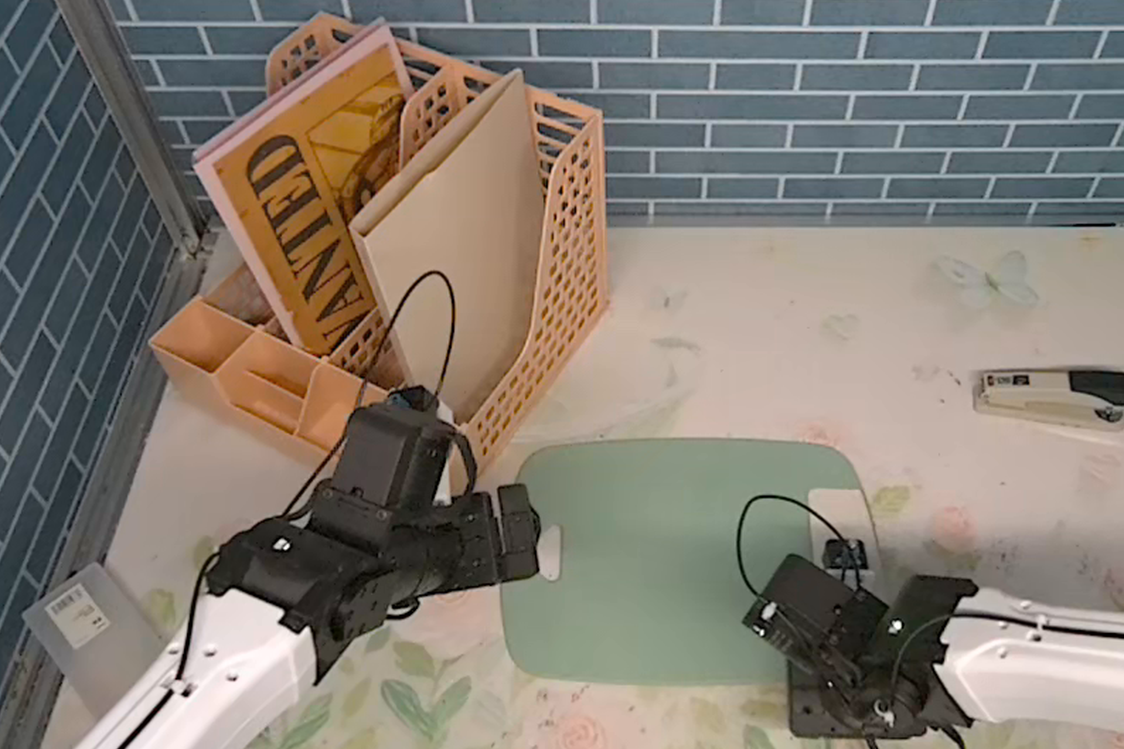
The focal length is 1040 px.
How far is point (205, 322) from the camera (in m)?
1.05
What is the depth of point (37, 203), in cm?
97.3
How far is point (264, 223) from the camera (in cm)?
91.8
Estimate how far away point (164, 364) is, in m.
1.01
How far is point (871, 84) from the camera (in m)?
1.12
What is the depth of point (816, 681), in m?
0.79
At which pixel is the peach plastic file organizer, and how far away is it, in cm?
(322, 37), 104.8 cm
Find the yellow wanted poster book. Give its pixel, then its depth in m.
(289, 174), 0.924 m
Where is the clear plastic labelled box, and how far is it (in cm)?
(74, 623), 89.3 cm
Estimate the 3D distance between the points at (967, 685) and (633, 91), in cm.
72.6
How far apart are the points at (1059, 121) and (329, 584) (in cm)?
95.0
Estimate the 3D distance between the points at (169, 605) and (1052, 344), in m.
0.92
